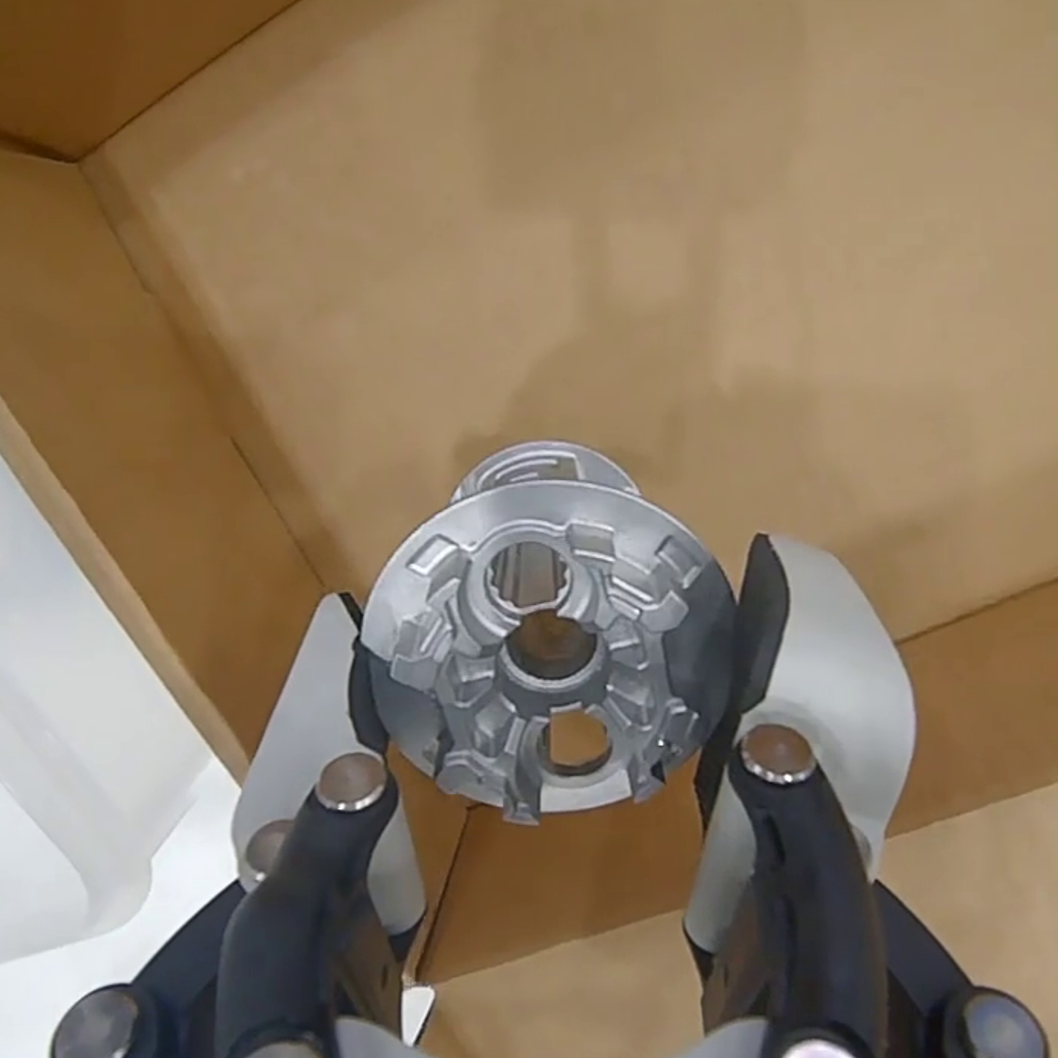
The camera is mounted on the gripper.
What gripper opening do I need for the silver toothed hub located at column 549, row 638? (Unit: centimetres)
5.3 cm wide.
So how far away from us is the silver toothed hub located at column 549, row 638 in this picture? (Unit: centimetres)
I'd say 11.4 cm.
